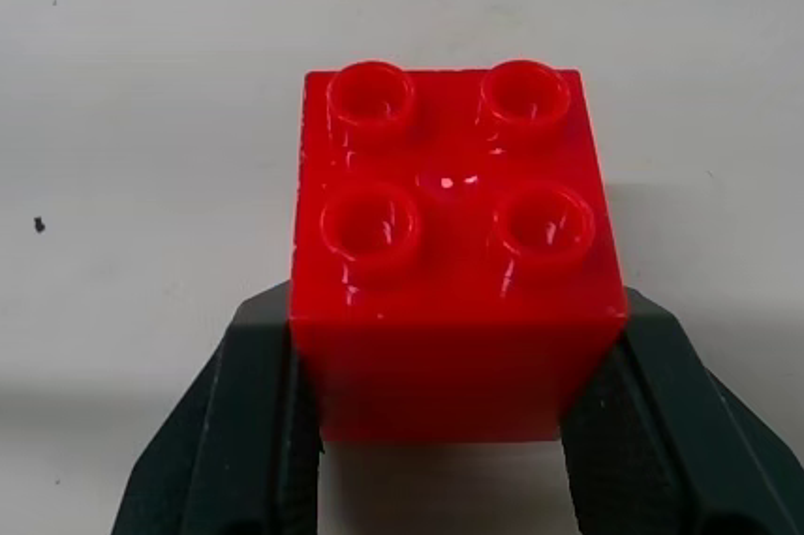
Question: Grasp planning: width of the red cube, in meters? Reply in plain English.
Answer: About 0.031 m across.

